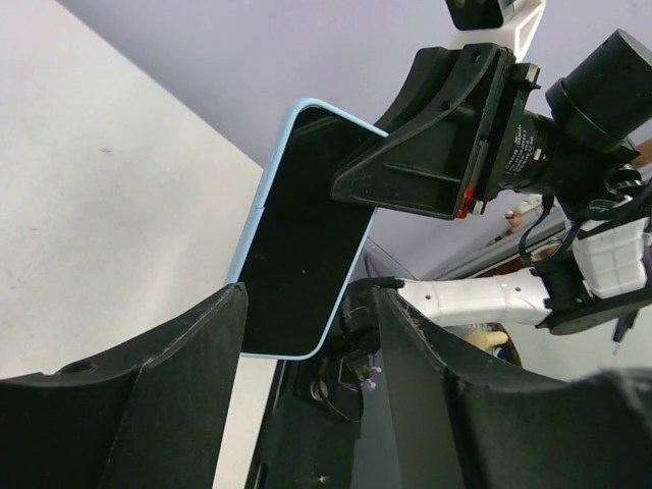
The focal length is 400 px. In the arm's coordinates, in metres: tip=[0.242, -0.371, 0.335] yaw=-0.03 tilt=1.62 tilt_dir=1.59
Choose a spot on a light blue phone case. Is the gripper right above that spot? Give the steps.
Light blue phone case: pixel (300, 106)
Going straight down, the gripper lands at: (59, 464)
Error right in the image ~ -0.023 m, ignoring height (the point only appears right of the landing spot because of the viewpoint)
Error up in the image ~ 0.097 m
Image right, in the arm's axes = (cos(yaw), sin(yaw)) = (cos(-0.03), sin(-0.03)) = (1.000, -0.030)
Image up, in the arm's axes = (-sin(yaw), cos(yaw)) = (0.030, 1.000)
Move = error right * image right + error up * image up = -0.023 * (1.000, -0.030) + 0.097 * (0.030, 1.000) = (-0.020, 0.098) m
New position = tip + move = (0.242, -0.371) + (-0.020, 0.098) = (0.222, -0.273) m
Length of the move = sqrt((-0.020)**2 + 0.098**2) = 0.100 m
Lined up (within 0.02 m)? 0.100 >= 0.02, so no
